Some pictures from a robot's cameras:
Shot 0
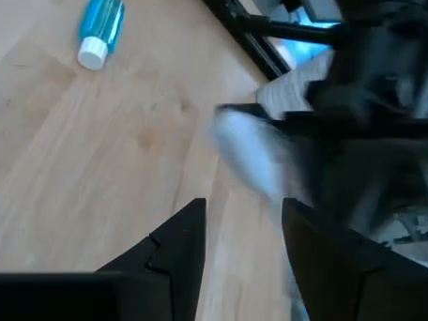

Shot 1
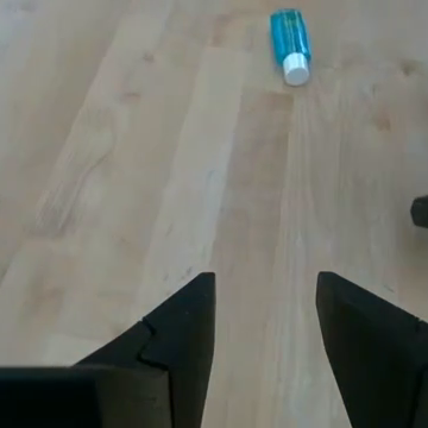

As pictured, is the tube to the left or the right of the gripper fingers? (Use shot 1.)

right

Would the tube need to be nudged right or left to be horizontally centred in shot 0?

right

